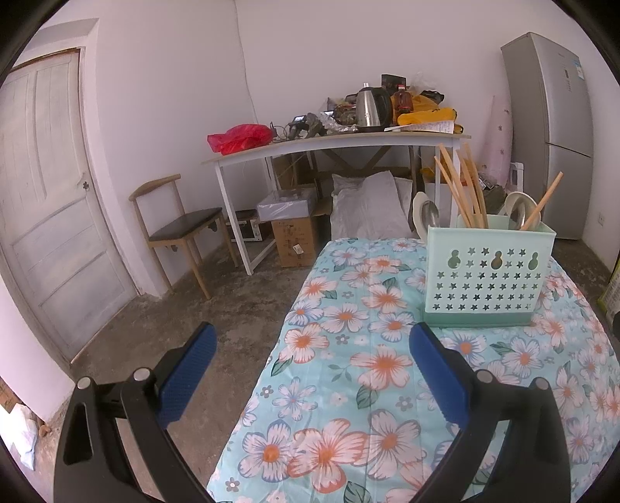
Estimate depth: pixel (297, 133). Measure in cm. approximately 124.4 centimeters
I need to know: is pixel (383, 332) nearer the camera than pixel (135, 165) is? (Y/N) Y
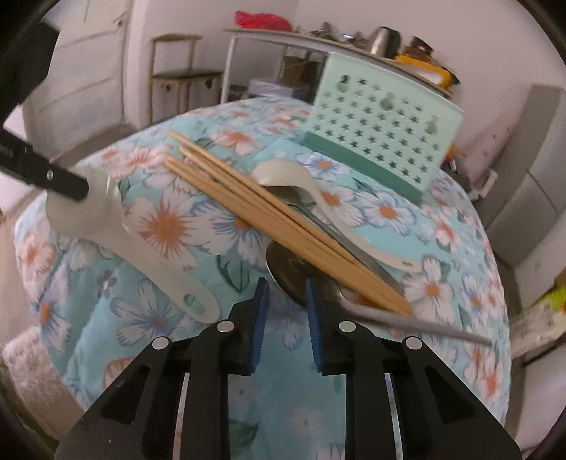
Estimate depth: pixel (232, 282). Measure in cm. approximately 11.9 centimeters
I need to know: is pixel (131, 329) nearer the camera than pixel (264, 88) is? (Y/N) Y
